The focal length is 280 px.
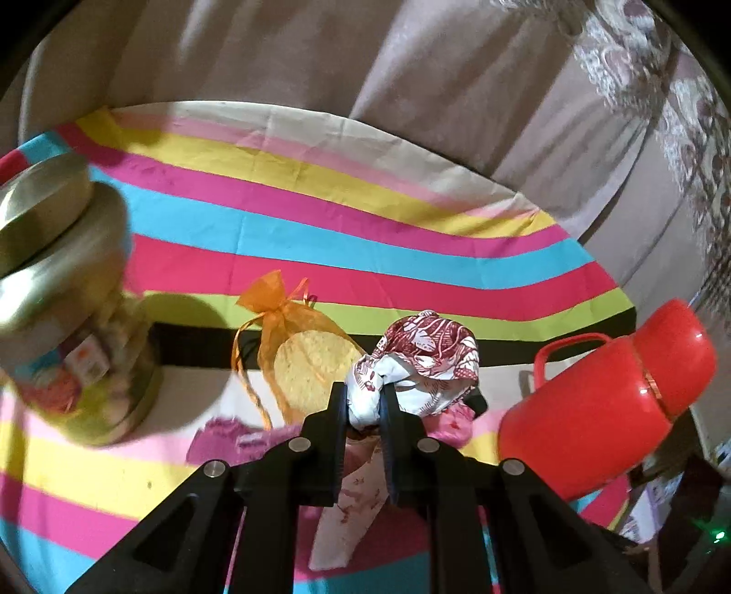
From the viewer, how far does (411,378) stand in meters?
0.108

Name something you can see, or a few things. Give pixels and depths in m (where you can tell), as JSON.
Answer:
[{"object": "handle", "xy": [541, 358], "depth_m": 0.273}, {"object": "striped sheet", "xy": [320, 229], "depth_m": 0.375}, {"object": "gold lid", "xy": [69, 297]}, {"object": "orange mesh bag", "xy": [297, 347]}]

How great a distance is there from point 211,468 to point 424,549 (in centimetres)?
18.7

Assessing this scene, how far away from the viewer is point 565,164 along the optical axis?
0.368 metres

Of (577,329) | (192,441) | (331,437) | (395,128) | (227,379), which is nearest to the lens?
(331,437)

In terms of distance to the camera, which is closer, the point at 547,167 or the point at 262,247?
the point at 262,247

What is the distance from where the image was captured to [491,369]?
1.051 ft

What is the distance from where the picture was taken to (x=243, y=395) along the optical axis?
0.663 ft

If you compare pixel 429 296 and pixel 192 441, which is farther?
pixel 429 296

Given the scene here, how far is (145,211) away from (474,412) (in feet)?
1.368

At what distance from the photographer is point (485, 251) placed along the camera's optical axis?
0.480 metres

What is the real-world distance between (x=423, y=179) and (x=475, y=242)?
16.1 cm

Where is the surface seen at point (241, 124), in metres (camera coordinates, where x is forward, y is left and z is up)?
(0.274, 0.151, 0.241)

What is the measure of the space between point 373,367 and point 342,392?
0.052 feet

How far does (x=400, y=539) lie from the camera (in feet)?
0.520

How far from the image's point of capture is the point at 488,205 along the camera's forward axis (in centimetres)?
45.6

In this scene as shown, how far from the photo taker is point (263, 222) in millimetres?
335

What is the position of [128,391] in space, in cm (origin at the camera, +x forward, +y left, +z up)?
(13.2, 15.1, -5.0)
